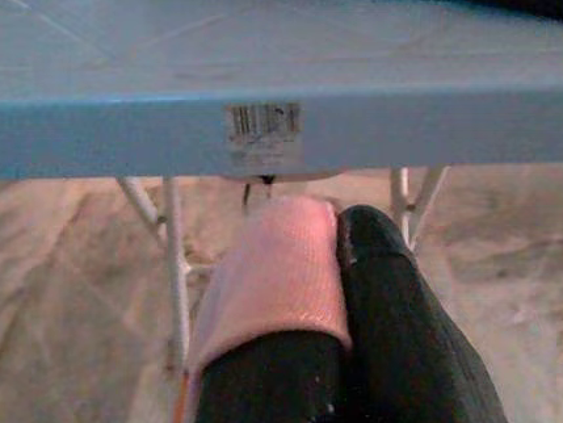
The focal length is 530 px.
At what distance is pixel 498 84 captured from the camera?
0.217 meters

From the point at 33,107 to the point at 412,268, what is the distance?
0.194 metres

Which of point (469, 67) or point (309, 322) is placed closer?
point (309, 322)

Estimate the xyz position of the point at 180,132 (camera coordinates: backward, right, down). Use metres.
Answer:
(-0.225, -0.043, -0.034)

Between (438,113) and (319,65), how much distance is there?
2.24 inches

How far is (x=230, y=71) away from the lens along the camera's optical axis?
23.4 cm

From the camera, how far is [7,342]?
3.383 feet

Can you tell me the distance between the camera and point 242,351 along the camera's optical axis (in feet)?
0.199

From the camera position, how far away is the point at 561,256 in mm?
1119

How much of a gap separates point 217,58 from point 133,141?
0.191 feet

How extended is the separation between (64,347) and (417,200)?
2.349 feet

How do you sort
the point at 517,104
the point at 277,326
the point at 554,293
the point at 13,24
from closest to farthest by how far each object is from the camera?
the point at 277,326
the point at 517,104
the point at 13,24
the point at 554,293

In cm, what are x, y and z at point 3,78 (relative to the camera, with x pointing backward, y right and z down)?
(-23.6, -12.5, -6.0)

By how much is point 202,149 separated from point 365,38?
0.339 feet

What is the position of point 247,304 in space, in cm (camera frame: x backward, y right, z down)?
(-6.6, -0.4, 1.1)

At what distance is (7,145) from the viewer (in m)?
0.229

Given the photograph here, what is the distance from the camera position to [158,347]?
1001 millimetres

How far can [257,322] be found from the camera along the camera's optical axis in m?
0.062

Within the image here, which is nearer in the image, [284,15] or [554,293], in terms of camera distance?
[284,15]

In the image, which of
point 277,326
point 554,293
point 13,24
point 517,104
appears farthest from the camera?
point 554,293

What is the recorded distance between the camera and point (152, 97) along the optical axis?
8.54 inches

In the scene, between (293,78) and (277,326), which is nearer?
(277,326)

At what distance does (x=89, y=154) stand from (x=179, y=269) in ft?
1.794
